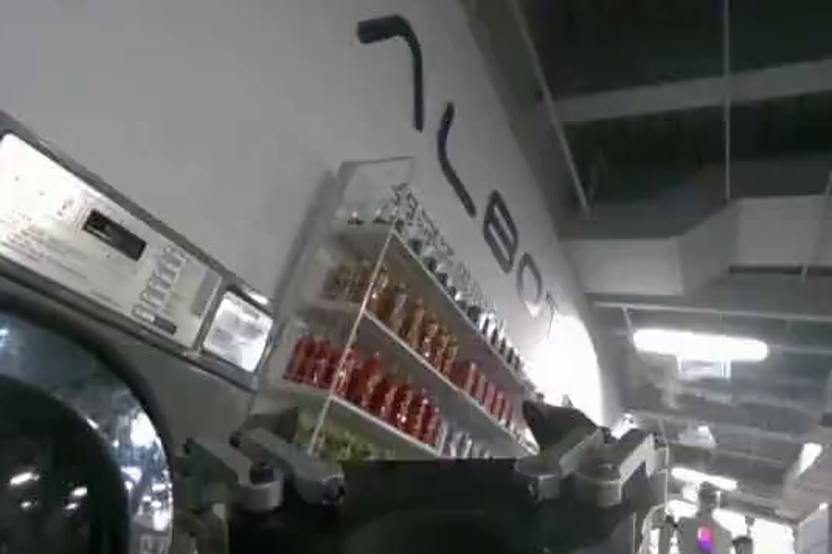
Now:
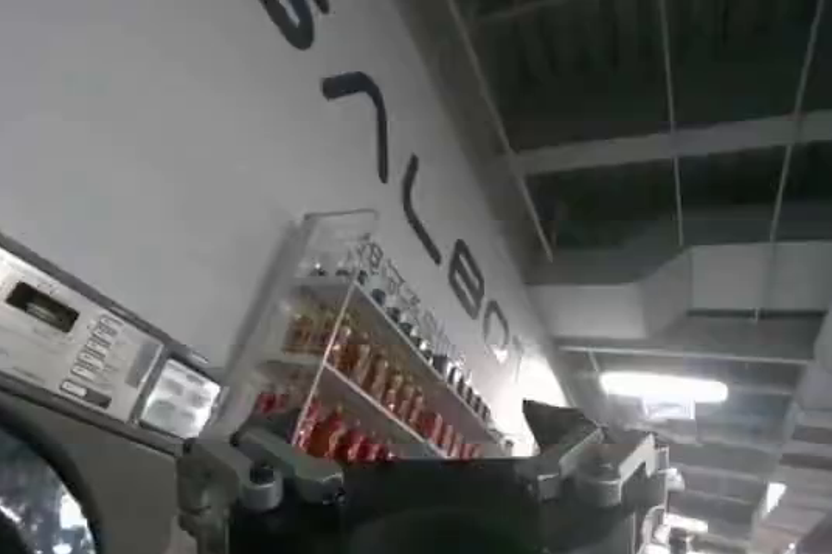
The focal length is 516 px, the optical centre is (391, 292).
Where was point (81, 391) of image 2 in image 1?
[150, 317]
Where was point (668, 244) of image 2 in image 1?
[712, 197]
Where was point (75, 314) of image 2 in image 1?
[143, 243]
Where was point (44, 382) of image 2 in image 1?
[118, 306]
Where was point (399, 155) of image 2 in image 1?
[435, 103]
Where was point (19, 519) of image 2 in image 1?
[102, 431]
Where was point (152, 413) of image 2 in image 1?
[213, 341]
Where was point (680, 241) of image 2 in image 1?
[727, 193]
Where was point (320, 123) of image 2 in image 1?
[356, 69]
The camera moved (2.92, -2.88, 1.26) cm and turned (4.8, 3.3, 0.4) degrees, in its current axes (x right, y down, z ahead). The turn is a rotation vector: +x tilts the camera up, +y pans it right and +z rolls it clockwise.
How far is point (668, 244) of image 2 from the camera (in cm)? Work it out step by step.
Same point in image 1: (712, 197)
Lens distortion: small
With the camera's turn undone = (712, 197) rotated by (-4.8, -3.3, -0.4) degrees = (668, 241)
Shift in y = 241 − 244 = -3 px, too small to triangulate
Depth by eye ≈ 480.7 cm
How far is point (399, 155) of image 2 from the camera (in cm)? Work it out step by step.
Same point in image 1: (435, 103)
Lens distortion: small
With the camera's turn undone = (435, 103) rotated by (-4.8, -3.3, -0.4) degrees = (403, 151)
Shift in x = 403 − 399 = 4 px, too small to triangulate
Depth by eye ≈ 292.3 cm
